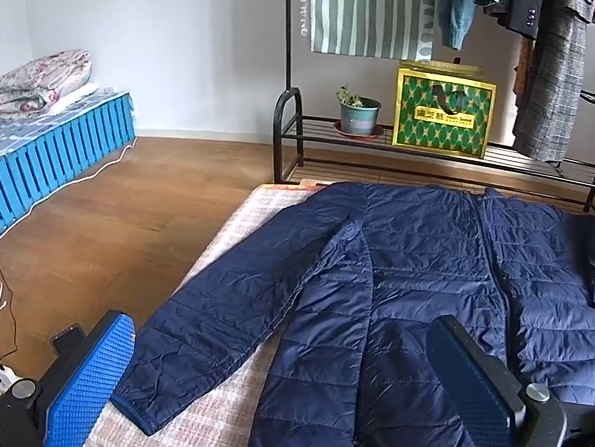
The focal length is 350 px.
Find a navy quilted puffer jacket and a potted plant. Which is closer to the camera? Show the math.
Navy quilted puffer jacket: pixel (359, 435), depth ≈ 30.4 cm
Potted plant: pixel (359, 113), depth ≈ 116.5 cm
Comparison: 30.4 < 116.5
Closer to the camera: navy quilted puffer jacket
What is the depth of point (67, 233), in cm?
120.4
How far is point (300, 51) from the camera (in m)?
1.488
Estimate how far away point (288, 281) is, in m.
0.498
